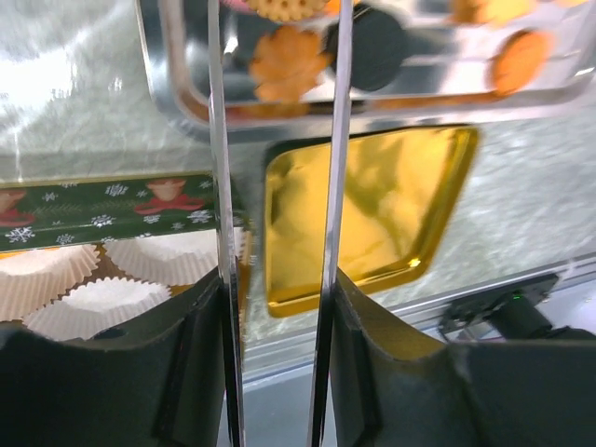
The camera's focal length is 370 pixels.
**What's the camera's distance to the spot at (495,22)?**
Around 220 millimetres

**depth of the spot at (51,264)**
Around 217 millimetres

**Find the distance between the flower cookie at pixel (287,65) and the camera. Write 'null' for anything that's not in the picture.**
Around 194 millimetres

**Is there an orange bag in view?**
No

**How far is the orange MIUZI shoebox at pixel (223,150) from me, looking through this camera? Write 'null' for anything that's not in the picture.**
null

